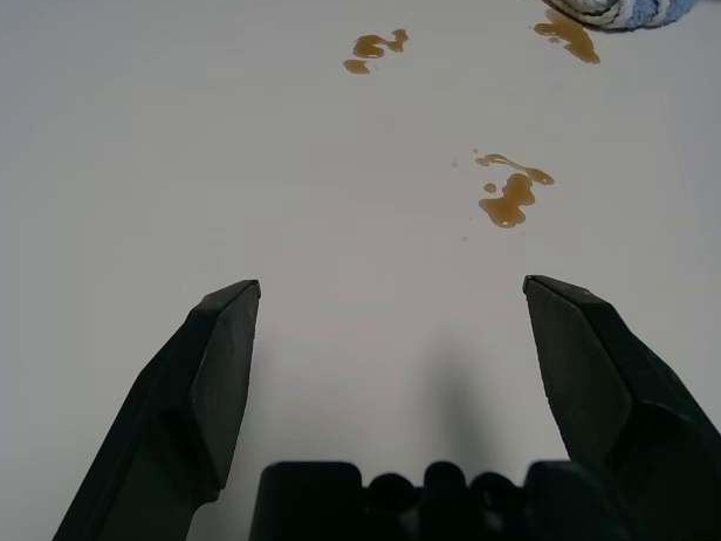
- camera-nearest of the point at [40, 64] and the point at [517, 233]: The point at [517, 233]
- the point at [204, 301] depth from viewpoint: 10.0 centimeters
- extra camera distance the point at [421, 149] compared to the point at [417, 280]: 5.5 centimeters
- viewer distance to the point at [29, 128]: 23.5 centimeters
